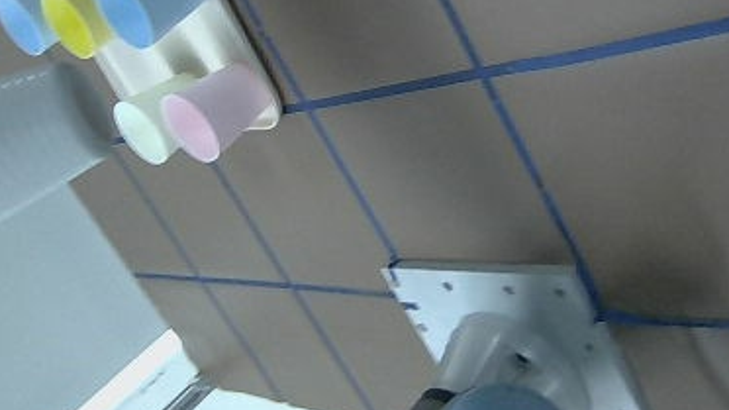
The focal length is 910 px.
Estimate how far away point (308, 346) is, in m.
1.21
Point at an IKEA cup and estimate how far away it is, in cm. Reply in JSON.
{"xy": [206, 116], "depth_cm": 84.3}
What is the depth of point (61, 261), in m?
1.72
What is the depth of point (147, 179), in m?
1.24
